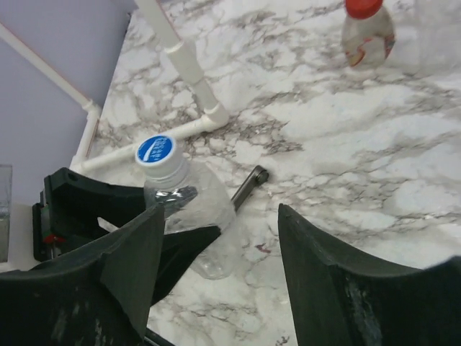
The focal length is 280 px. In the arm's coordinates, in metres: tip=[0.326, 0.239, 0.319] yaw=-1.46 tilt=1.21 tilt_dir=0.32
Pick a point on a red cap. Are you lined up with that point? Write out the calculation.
Red cap: at (357, 14)
Where the gripper would land if lowered straight down: (332, 240)
Error right in the image ≈ 0.080 m
Error up in the image ≈ 0.235 m
Image right, in the arm's axes = (cos(yaw), sin(yaw)) = (cos(-1.46), sin(-1.46)) = (0.111, -0.994)
Image up, in the arm's axes = (-sin(yaw), cos(yaw)) = (0.994, 0.111)
Move = error right × image right + error up × image up = 0.080 × (0.111, -0.994) + 0.235 × (0.994, 0.111) = (0.242, -0.053) m
Goal = tip + move = (0.326, 0.239) + (0.242, -0.053) = (0.568, 0.186) m
Length of the move = √(0.242² + (-0.053)²) = 0.248 m
Lined up (within 0.02 m)? 0.248 ≥ 0.02, so no
